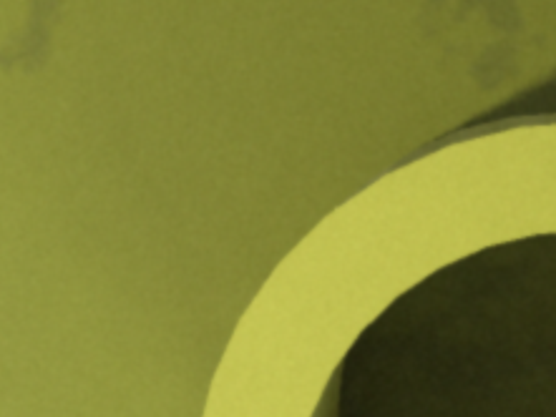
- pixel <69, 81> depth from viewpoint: 20 centimeters
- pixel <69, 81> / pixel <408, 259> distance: 8 centimeters
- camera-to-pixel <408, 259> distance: 15 centimeters
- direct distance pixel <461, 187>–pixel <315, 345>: 3 centimeters
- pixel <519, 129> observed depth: 14 centimeters
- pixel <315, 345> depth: 15 centimeters
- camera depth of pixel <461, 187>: 14 centimeters
